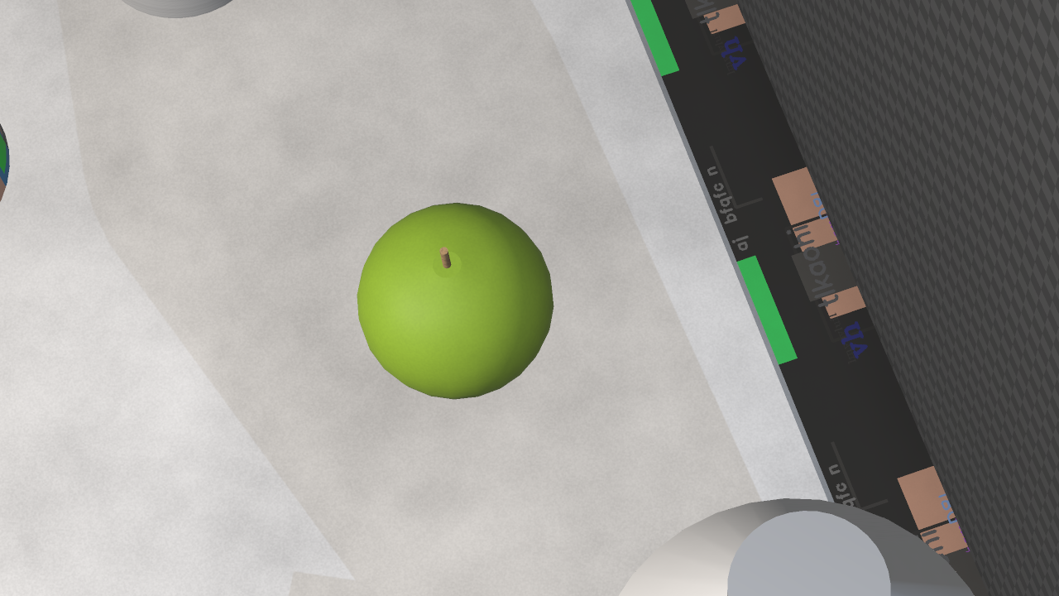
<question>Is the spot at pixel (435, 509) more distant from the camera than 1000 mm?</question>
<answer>no</answer>
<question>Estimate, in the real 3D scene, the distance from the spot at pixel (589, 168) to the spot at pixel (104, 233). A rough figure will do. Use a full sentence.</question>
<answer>The 3D distance between the spot at pixel (589, 168) and the spot at pixel (104, 233) comes to 161 mm.</answer>
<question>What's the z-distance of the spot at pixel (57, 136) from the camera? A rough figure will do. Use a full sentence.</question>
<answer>Looking through the camera, the spot at pixel (57, 136) is about 889 mm away.</answer>
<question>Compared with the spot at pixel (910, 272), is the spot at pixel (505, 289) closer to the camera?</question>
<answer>yes</answer>
